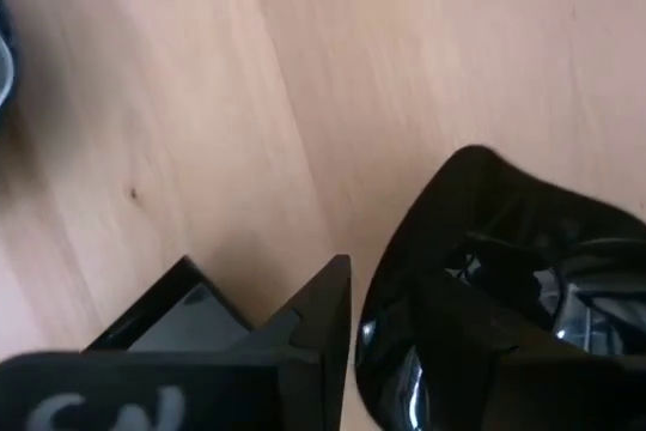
Left or right: where is the glossy black wavy-rimmed plate at (526, 298) relative to the jaws? -> Right
